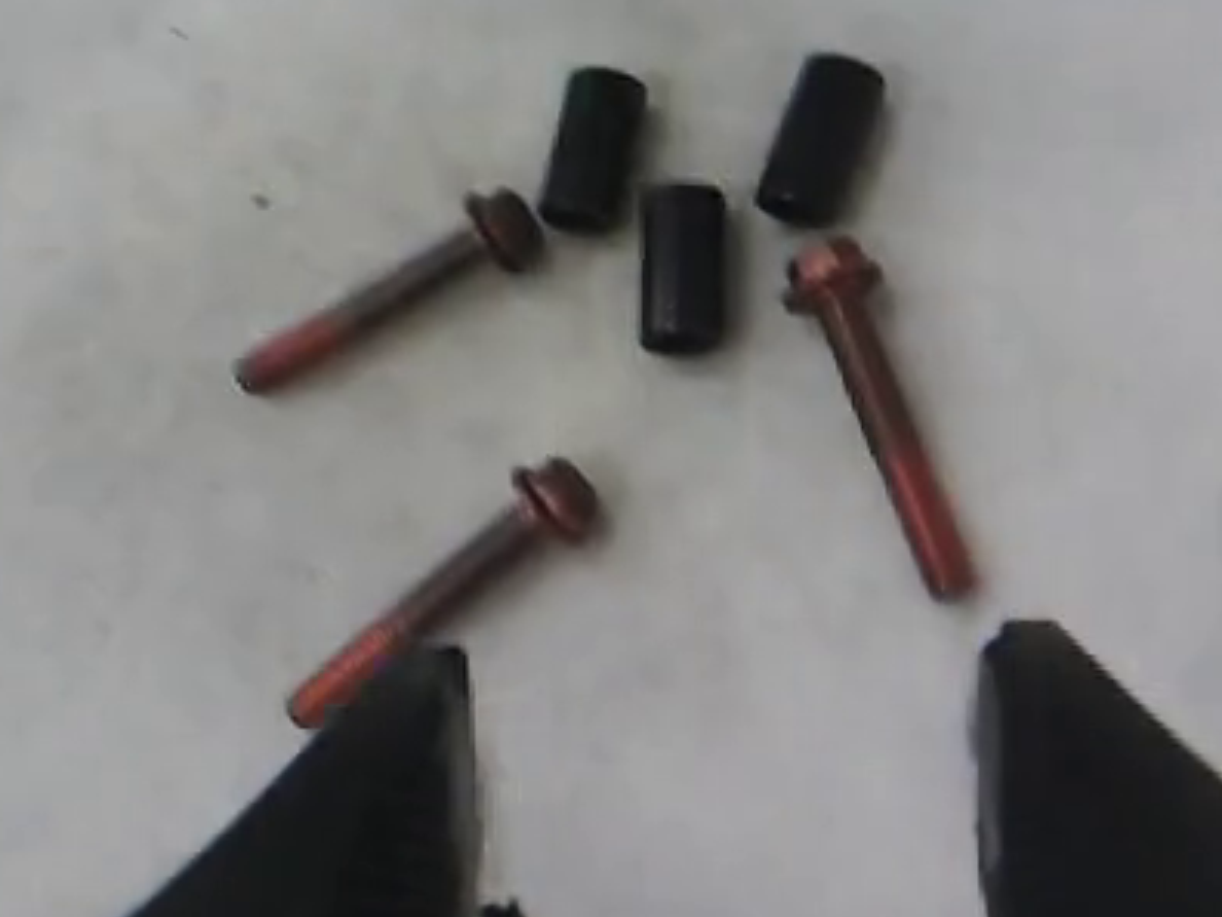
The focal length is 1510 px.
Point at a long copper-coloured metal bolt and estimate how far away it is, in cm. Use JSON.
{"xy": [834, 273], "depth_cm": 29.0}
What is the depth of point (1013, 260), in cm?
29.6
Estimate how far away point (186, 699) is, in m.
0.313
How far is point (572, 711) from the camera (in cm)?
29.0
